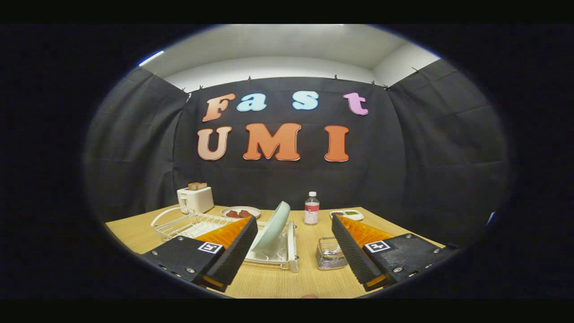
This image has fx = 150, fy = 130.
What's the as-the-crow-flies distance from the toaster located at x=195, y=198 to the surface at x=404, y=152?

roughly 1.325 m

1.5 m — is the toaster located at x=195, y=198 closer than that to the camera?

yes

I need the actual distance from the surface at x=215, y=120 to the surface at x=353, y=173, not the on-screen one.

roughly 1.000 m

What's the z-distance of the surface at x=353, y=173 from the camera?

roughly 0.849 m

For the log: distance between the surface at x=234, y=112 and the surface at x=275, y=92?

roughly 0.318 m

